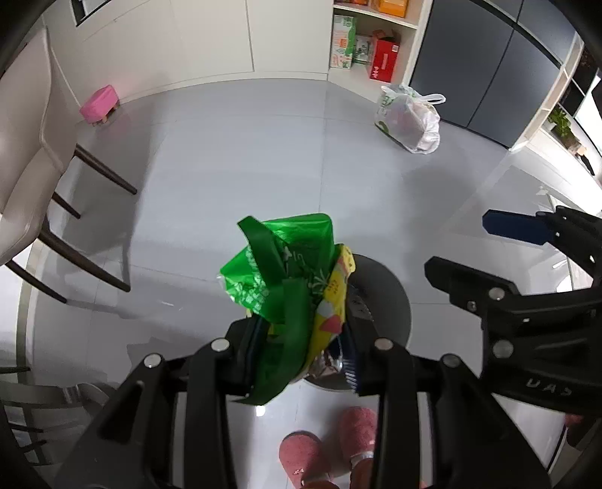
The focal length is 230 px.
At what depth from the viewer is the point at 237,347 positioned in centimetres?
7.5

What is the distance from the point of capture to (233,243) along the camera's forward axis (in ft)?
2.219

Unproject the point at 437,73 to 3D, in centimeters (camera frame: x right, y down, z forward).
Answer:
(64.6, -81.9, 72.6)

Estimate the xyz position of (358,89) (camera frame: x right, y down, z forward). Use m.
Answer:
(0.306, -0.855, 1.035)

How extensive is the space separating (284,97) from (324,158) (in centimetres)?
50.0

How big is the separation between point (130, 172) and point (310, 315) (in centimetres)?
114.3

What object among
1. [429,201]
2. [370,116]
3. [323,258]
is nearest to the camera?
[323,258]

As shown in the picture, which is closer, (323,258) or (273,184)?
(323,258)

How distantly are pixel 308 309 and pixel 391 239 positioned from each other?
674mm

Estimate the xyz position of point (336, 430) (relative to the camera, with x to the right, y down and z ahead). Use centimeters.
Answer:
(9.2, 49.6, 46.3)

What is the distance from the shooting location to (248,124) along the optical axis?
0.911m

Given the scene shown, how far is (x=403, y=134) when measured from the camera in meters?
0.817

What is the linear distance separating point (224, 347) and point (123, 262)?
0.836m

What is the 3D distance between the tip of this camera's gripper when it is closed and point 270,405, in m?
0.538

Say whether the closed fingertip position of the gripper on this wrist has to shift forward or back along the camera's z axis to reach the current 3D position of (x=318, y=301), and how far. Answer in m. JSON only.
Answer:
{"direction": "back", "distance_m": 0.038}

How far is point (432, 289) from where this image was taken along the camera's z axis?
0.631 meters

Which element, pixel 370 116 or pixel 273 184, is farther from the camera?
pixel 370 116

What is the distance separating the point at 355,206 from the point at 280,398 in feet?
2.040

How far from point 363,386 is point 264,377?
3.5cm

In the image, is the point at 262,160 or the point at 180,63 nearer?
the point at 262,160

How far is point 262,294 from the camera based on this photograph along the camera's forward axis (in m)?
0.091

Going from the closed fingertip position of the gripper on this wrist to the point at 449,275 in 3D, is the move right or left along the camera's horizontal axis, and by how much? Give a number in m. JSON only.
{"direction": "right", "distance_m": 0.070}

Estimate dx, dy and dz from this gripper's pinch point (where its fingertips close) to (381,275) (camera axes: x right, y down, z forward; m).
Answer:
(0.135, 0.018, 0.246)

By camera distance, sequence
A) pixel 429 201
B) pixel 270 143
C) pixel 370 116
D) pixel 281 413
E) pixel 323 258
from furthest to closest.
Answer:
1. pixel 370 116
2. pixel 270 143
3. pixel 429 201
4. pixel 281 413
5. pixel 323 258

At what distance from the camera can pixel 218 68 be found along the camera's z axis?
104.0 cm

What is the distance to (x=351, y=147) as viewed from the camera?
33.74 inches

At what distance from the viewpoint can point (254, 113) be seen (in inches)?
37.48
